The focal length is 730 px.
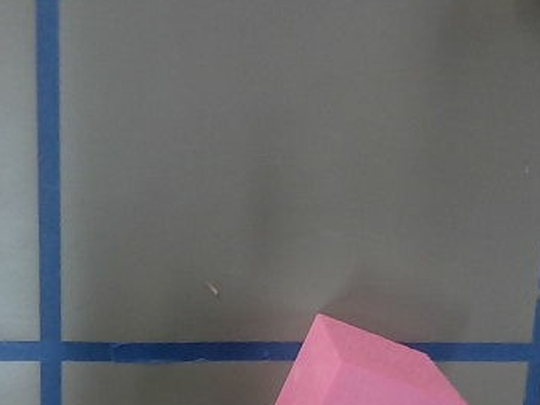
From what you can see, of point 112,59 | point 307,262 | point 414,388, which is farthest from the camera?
point 307,262

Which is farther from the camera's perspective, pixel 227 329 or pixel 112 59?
pixel 227 329

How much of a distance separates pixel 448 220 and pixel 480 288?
0.126 feet

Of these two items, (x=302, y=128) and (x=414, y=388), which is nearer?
(x=414, y=388)

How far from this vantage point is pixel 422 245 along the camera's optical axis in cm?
34.8

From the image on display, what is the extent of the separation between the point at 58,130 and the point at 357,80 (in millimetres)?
135

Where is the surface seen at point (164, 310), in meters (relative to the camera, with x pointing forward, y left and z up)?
(0.341, 0.050, -0.051)

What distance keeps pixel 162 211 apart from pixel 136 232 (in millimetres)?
16

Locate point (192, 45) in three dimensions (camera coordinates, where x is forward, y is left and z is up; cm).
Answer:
(32.4, 3.4, 6.8)

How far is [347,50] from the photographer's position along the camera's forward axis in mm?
331

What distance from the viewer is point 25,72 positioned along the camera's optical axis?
1.047 feet

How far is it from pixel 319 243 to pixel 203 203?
0.190ft

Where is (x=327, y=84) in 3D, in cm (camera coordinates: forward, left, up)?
(33.2, -2.6, 5.3)

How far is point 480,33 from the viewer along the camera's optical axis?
0.336 meters

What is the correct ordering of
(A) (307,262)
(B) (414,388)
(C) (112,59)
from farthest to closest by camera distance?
(A) (307,262)
(C) (112,59)
(B) (414,388)

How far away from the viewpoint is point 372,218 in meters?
0.343

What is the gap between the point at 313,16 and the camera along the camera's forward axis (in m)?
0.327

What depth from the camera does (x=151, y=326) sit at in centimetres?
34.1

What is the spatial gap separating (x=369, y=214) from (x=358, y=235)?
0.011 m

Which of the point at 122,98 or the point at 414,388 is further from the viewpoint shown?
the point at 122,98

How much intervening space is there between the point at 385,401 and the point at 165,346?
110 millimetres

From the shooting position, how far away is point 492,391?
0.362m

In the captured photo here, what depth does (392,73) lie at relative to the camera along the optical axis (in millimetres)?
335
